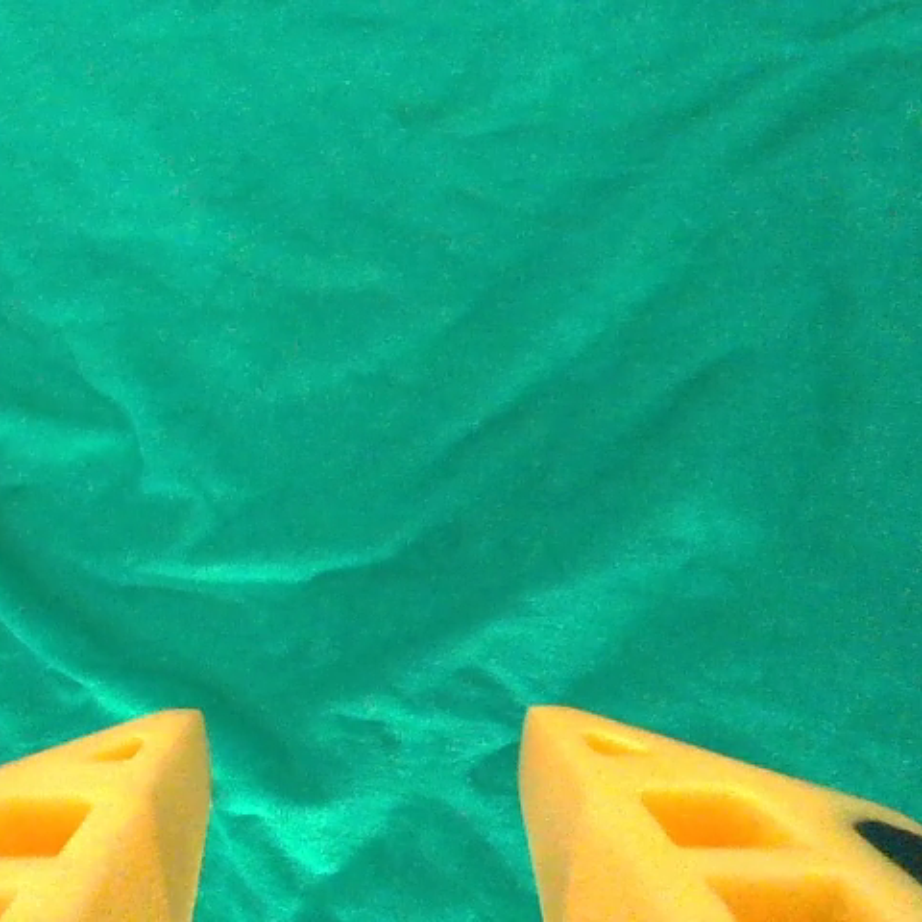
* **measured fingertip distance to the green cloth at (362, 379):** 14.6 cm
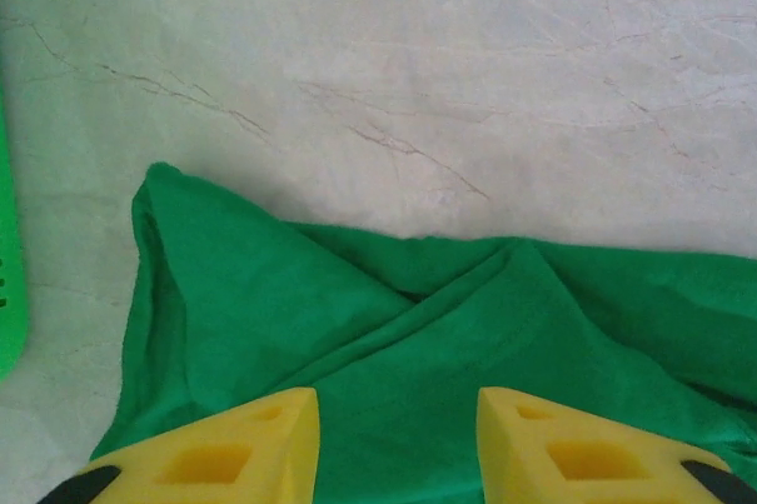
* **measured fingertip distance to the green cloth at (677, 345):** 10.2 cm
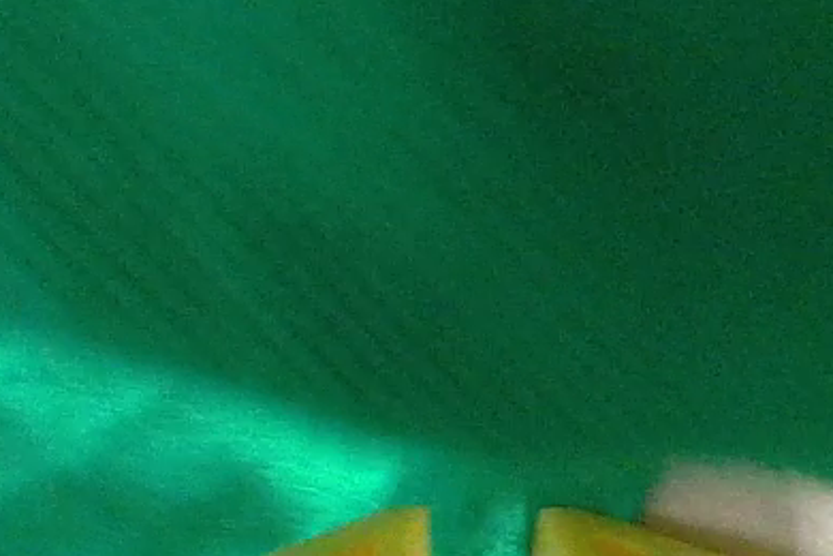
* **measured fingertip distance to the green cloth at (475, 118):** 4.7 cm
